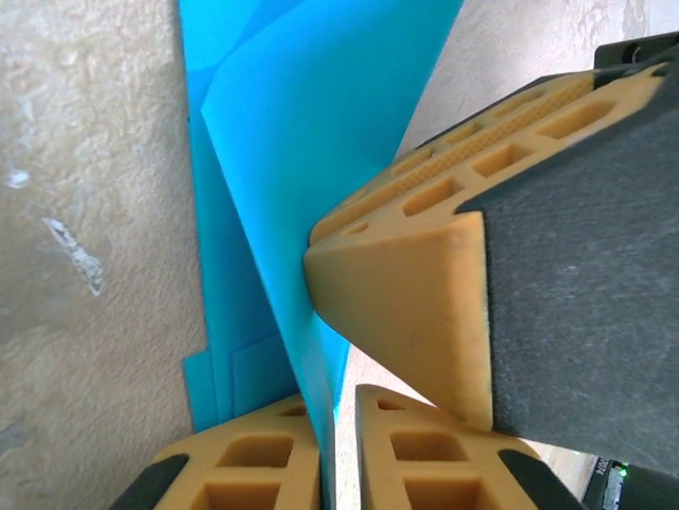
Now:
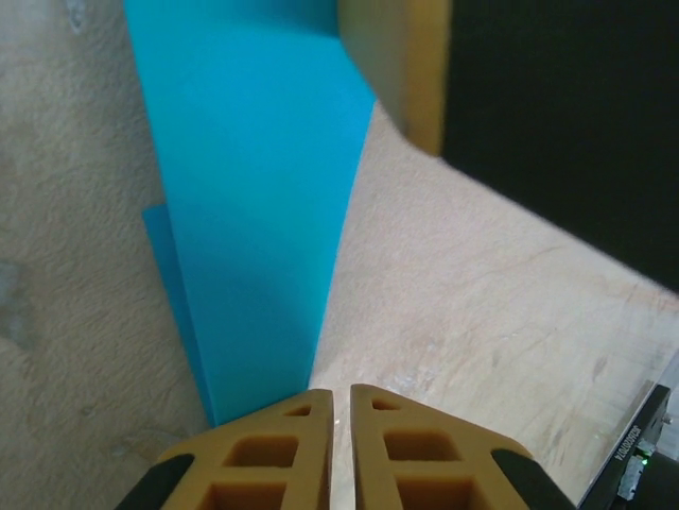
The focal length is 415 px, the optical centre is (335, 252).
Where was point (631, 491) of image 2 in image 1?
[616, 503]
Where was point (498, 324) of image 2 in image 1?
hidden
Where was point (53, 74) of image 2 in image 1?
[78, 339]
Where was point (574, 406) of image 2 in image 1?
hidden
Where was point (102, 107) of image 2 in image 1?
[123, 351]
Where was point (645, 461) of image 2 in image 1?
[624, 472]
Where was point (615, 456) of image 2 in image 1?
[597, 470]
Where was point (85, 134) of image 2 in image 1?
[109, 380]
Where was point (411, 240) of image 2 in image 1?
hidden
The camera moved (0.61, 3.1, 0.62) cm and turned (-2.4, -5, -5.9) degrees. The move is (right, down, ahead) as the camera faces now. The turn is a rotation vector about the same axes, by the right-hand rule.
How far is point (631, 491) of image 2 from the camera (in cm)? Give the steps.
In image 1: (616, 503)
Lens distortion: small
Corrected for the turn = (616, 503) rotated by (2.4, 5, 5.9) degrees = (635, 525)
Shift in y = 525 − 491 = 34 px
Pixels from centre = 525 − 252 = 273 px
Depth = (focal length × move down − pixels from centre × move ahead) ÷ shift = (415 × 3.1 − 273 × 0.62) ÷ 34 = (1286.5 − 169.26) ÷ 34 = 1117.24 ÷ 34 = 32.9 cm
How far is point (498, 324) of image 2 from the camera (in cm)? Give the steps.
In image 1: hidden, so can't triangulate
Depth by eye ≈ 15.8 cm
